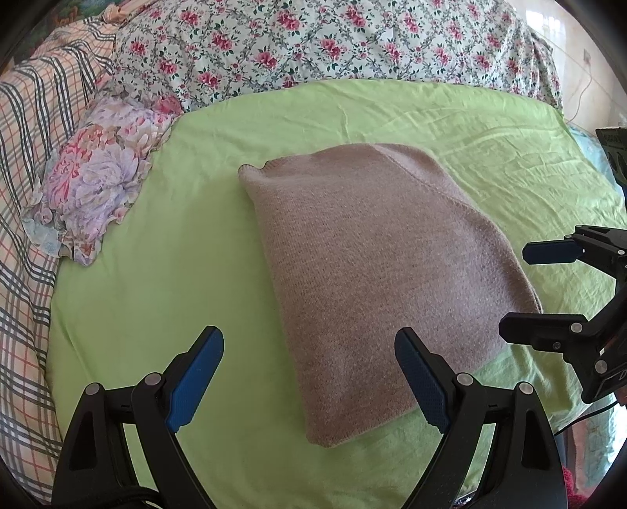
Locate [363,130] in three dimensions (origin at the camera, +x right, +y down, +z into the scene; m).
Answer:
(0.096, -0.235, 0.373)

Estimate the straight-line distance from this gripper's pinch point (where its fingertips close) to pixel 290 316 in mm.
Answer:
31

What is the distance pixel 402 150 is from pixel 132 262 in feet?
1.322

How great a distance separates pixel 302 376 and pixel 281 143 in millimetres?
360

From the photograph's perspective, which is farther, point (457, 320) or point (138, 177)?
point (138, 177)

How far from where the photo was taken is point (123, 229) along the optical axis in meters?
0.321

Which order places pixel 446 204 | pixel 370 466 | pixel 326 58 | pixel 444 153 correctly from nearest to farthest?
pixel 370 466
pixel 446 204
pixel 444 153
pixel 326 58

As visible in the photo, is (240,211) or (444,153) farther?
(444,153)

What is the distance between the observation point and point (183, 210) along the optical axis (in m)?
0.321

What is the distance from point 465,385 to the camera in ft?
0.212

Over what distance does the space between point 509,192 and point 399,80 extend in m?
0.358

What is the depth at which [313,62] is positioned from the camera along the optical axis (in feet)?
1.304

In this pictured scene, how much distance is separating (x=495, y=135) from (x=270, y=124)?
0.464m

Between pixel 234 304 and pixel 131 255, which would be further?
pixel 131 255

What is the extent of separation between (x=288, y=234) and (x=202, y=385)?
0.426ft

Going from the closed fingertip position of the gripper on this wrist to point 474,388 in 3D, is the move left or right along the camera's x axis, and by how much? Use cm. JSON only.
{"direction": "right", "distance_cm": 5.9}

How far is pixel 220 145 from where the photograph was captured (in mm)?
389

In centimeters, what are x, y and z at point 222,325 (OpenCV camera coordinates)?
(-8.1, 5.9, 21.3)

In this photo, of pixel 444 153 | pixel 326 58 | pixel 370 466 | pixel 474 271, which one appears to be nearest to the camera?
pixel 370 466

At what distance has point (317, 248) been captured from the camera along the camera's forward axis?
0.176m

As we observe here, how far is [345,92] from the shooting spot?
0.413m

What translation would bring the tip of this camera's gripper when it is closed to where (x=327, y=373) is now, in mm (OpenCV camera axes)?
(12, 35, 11)

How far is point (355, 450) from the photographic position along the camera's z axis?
140mm

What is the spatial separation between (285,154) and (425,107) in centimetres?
32.5

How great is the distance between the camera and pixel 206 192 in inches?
13.24

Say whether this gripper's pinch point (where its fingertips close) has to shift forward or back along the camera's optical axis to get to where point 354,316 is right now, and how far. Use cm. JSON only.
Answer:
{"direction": "forward", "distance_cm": 2.3}

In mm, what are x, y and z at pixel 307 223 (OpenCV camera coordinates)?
(-1, -32, 193)
